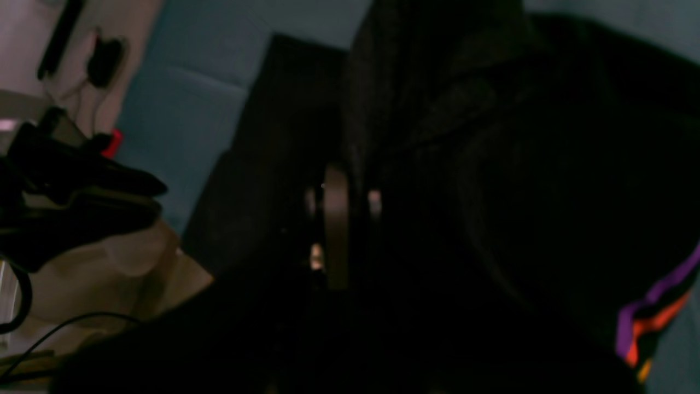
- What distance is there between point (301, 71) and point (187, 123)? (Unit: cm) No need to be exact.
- I get 21cm.
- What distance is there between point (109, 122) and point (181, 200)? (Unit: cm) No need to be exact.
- I get 36cm.
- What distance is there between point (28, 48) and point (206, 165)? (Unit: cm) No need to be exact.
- I get 149cm.
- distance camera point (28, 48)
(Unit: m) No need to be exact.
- I'd estimate 1.15m.
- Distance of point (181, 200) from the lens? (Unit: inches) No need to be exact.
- It's 14in away.
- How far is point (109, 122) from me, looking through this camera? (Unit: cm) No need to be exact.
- Approximately 55cm.
